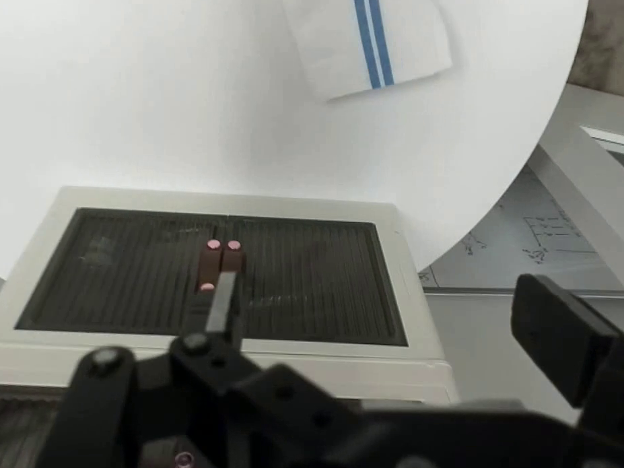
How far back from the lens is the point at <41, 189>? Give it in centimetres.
67.2 centimetres
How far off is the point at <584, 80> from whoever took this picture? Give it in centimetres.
140.1 centimetres
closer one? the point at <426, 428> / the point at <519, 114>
the point at <426, 428>
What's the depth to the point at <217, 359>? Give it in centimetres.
10.9 centimetres
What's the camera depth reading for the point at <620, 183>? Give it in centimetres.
88.4 centimetres
